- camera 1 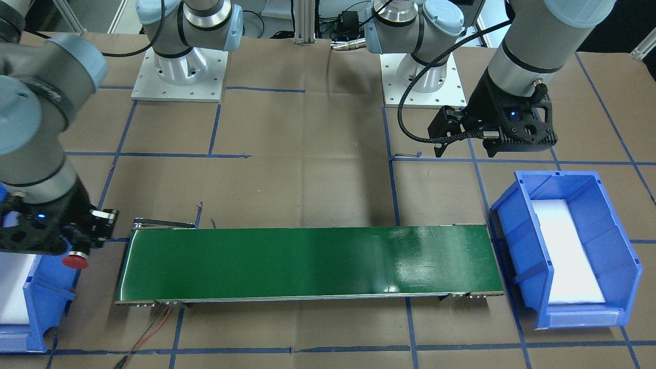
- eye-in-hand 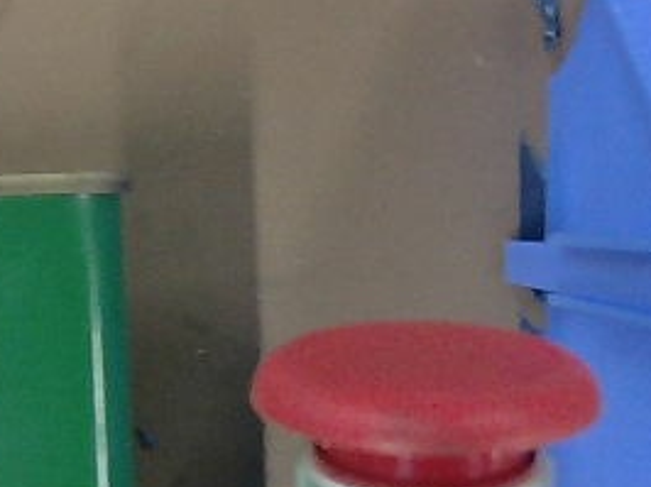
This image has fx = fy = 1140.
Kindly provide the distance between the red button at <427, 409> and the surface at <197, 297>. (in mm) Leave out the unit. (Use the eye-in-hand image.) 231
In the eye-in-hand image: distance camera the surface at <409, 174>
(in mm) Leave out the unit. 358
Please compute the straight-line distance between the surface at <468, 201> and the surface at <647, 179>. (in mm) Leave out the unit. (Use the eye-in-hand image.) 111
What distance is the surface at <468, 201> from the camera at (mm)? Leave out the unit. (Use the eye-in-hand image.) 360
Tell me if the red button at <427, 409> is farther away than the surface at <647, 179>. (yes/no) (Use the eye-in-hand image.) no
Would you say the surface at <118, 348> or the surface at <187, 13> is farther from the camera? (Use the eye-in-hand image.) surface at <187, 13>
